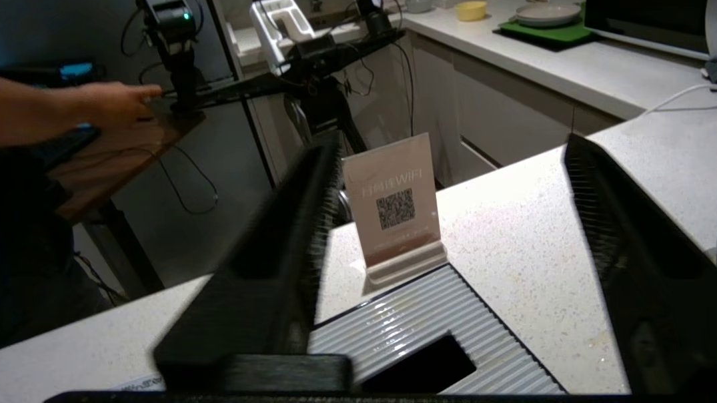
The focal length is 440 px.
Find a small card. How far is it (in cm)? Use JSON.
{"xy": [388, 173], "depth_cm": 46.8}
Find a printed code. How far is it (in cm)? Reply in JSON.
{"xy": [394, 205], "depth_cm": 49.0}
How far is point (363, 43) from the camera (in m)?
1.461
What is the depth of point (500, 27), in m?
1.309
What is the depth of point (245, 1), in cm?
161.7
